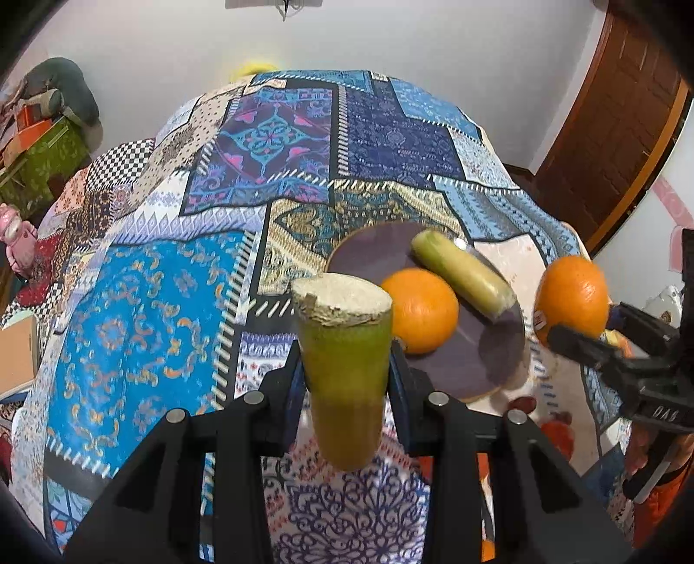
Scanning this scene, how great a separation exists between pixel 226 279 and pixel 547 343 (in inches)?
9.77

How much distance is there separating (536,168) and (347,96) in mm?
2173

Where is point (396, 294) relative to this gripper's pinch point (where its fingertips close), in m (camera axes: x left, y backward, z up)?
(-0.033, -0.047, 0.025)

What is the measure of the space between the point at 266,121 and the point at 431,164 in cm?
27.2

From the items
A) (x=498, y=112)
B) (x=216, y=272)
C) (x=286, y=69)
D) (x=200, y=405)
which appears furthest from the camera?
(x=498, y=112)

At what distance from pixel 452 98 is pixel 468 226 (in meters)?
1.425

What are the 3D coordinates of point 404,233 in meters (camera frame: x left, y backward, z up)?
(-0.059, -0.273, 0.049)

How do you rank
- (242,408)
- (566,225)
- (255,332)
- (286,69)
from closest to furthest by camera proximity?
(242,408) < (255,332) < (566,225) < (286,69)

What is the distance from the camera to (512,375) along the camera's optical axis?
17.8 cm

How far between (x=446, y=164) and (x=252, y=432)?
44.2cm

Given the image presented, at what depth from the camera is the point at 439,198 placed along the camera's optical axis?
13.75 inches

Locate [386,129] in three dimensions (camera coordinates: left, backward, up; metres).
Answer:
(-0.064, -0.397, 0.254)

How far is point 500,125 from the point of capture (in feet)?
4.660

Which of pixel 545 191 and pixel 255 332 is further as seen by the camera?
pixel 545 191

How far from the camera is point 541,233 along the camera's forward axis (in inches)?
11.33

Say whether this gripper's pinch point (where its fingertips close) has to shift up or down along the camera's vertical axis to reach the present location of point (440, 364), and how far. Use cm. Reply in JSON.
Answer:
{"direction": "down", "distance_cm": 3.3}

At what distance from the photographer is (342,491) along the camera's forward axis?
12.9 centimetres

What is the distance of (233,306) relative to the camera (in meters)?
0.202

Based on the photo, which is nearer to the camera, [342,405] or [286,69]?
[342,405]

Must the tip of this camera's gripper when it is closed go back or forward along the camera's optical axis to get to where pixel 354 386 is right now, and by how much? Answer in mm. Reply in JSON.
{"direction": "back", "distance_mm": 44}

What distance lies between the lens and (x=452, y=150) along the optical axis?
0.404 m

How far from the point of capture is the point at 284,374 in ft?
0.298

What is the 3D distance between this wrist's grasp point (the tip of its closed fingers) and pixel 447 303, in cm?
8.7

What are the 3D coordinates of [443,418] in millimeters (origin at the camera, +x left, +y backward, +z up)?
(-28, -67, -41)

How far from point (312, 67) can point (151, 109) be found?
811mm

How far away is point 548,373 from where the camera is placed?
7.79 inches

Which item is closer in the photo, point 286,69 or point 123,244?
point 123,244
